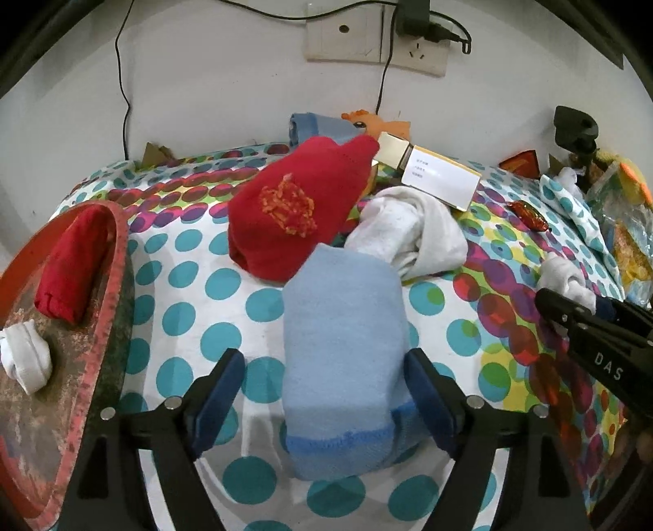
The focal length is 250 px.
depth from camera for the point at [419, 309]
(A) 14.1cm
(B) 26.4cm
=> (A) 14.1cm
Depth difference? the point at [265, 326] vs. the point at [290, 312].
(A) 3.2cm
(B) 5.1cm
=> (A) 3.2cm
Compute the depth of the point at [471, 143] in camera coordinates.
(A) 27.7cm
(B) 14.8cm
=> (A) 27.7cm
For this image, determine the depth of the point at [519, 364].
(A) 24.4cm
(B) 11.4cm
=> (B) 11.4cm
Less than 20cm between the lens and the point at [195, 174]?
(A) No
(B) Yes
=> (A) No
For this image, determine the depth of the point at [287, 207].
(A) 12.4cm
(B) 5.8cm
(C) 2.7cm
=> (A) 12.4cm
